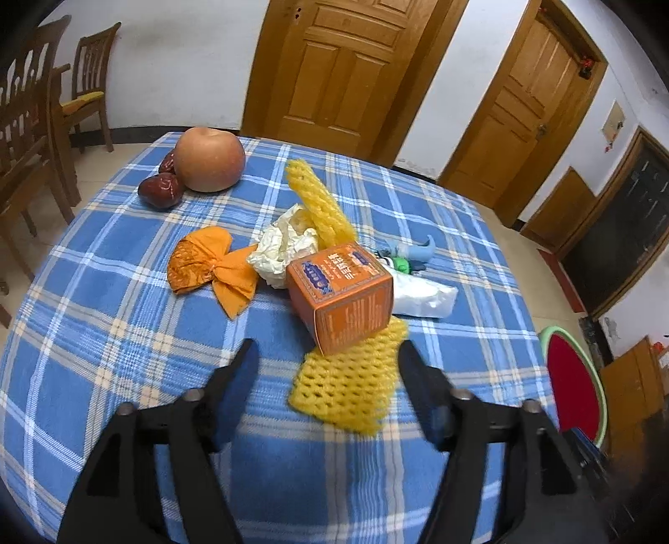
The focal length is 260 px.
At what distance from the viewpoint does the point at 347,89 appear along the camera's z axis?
1.289 m

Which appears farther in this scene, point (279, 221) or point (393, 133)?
point (393, 133)

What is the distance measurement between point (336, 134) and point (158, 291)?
1.693 m

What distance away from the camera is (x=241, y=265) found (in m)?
0.164

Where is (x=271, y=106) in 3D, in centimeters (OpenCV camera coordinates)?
(-38.5, -109.8, 135.6)

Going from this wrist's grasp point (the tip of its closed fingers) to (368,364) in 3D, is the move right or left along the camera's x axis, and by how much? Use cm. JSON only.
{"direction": "right", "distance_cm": 2.3}

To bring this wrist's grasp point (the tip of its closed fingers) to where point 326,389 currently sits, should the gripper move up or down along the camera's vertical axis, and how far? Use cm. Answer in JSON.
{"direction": "down", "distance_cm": 2.9}

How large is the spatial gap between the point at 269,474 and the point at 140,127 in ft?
6.211

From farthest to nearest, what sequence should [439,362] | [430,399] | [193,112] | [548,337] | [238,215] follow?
[193,112] → [548,337] → [238,215] → [439,362] → [430,399]

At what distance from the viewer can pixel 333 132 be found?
1523 millimetres

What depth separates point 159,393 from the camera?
114 mm

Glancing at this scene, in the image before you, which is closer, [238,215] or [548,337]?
[238,215]

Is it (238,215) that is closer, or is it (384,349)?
(384,349)

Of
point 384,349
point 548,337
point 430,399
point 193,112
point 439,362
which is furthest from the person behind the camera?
point 193,112

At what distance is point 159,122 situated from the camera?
1.121 meters

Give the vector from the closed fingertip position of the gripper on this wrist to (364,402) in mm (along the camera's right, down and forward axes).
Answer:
(19, 38, 5)

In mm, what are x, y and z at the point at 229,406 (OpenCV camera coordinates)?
(-36, 45, 77)

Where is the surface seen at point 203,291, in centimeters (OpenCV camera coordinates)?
(-8.9, 1.0, 16.5)

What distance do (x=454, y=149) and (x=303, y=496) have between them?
1.801 m

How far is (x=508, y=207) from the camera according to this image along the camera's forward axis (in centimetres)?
183.8

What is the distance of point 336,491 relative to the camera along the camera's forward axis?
10.8 cm

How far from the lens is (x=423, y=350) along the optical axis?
0.186 m

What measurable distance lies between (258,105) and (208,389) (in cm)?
163.3

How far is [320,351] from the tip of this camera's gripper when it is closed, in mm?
17

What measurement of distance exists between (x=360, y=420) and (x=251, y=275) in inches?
4.46

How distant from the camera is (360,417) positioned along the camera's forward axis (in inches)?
5.10

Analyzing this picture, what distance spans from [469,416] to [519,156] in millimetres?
2388
